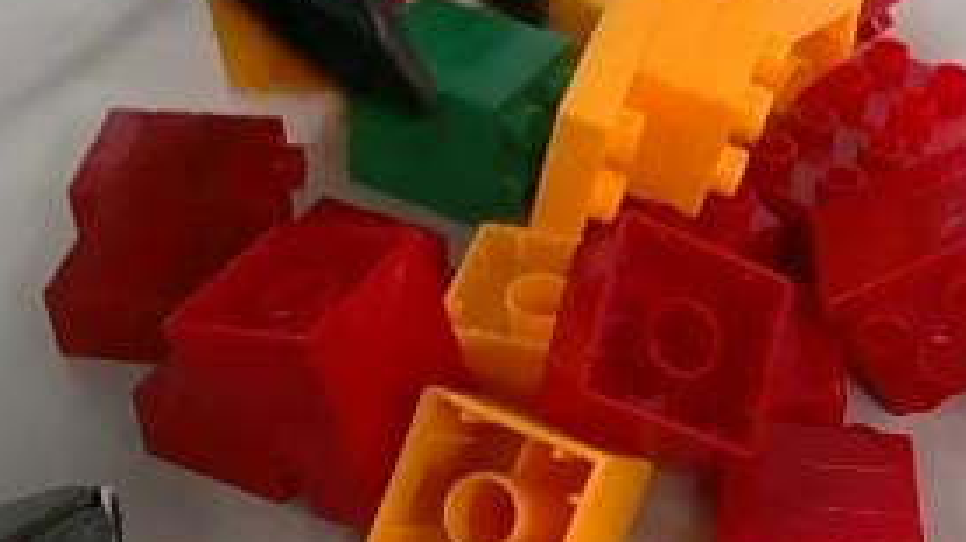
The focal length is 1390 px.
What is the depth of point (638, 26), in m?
0.23
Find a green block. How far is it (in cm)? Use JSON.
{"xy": [467, 162], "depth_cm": 25.5}
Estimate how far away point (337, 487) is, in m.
0.21
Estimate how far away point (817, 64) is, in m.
0.27
